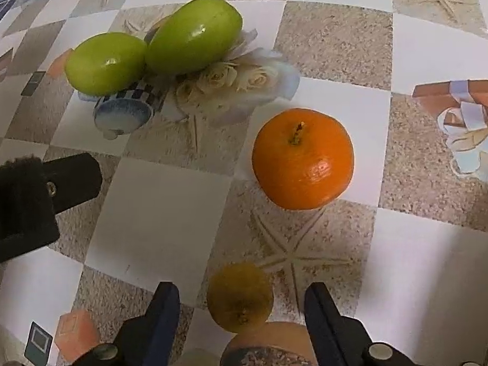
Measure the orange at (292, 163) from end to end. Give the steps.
Actual size ≈ 3.8 cm
Endpoints: (258, 181), (348, 135)
Size in the image = √((348 - 258)² + (181 - 135)²) = 101 px
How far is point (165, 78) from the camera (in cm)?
17.5
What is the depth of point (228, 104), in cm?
15.9
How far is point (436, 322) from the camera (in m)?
0.109
